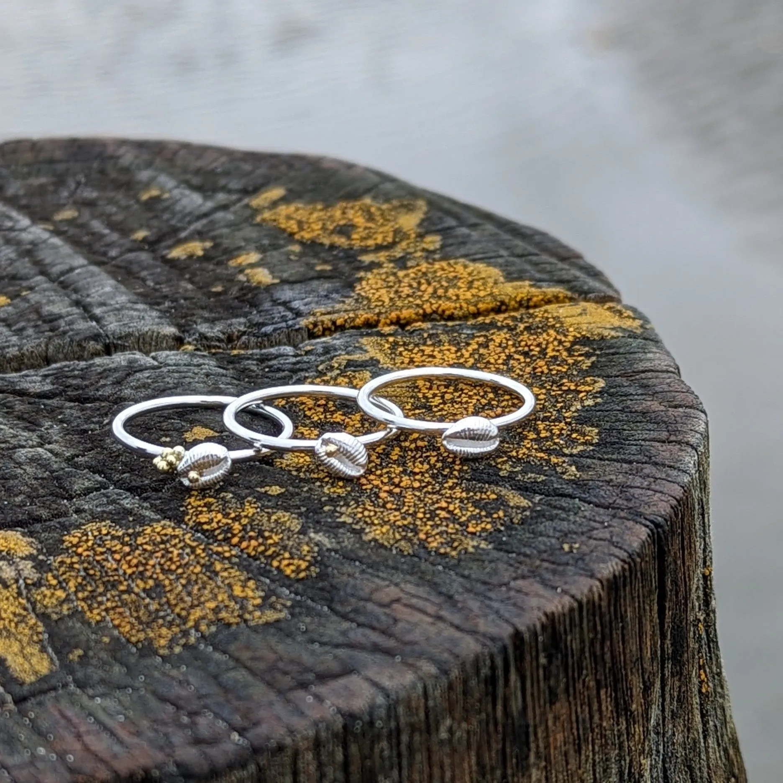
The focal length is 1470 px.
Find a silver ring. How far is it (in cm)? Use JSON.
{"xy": [199, 454], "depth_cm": 16.0}
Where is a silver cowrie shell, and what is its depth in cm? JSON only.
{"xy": [471, 437], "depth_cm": 16.3}
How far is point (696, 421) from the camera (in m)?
0.166
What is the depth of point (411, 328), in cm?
20.2
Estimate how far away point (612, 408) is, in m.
0.172
